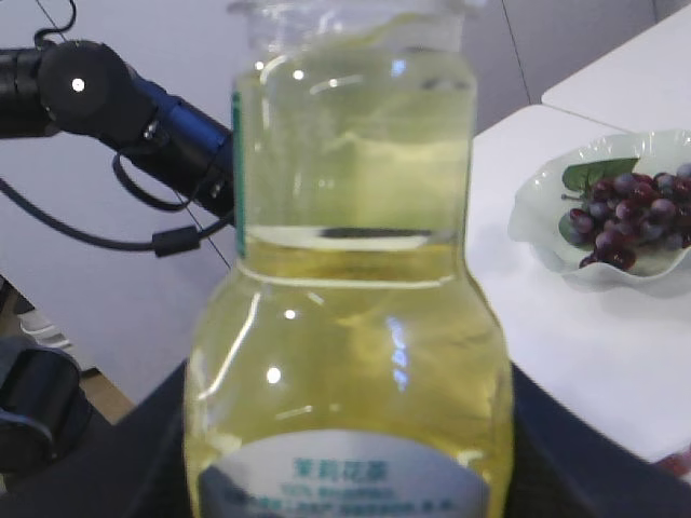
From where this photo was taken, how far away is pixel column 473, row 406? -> 84 mm.
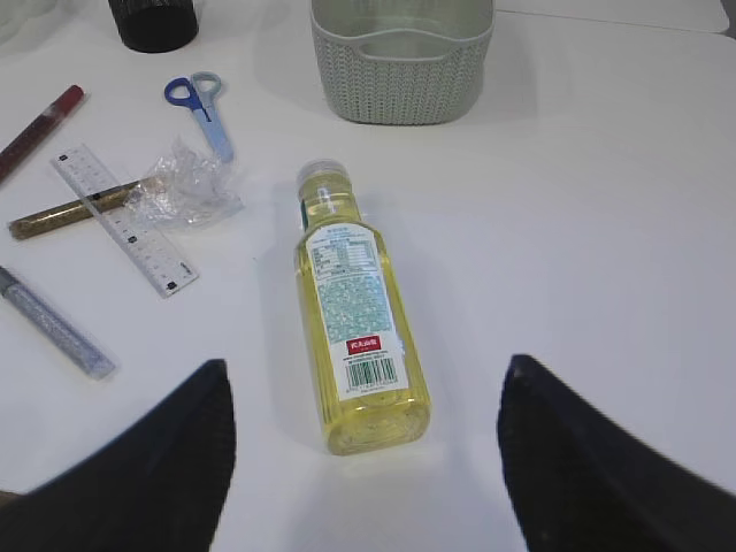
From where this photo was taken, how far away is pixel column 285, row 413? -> 343 mm.
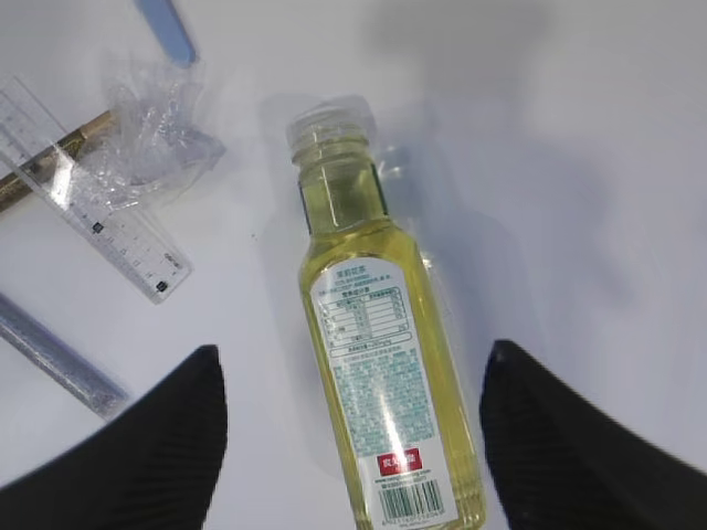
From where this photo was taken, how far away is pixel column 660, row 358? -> 277 mm.
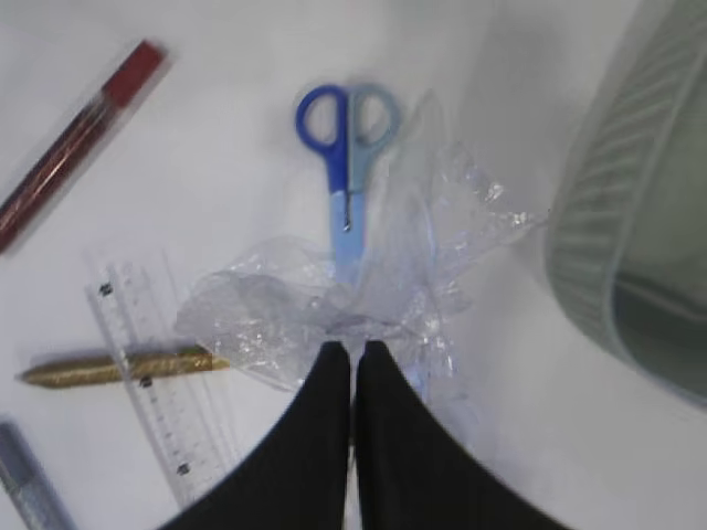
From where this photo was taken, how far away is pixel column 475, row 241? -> 295 mm.
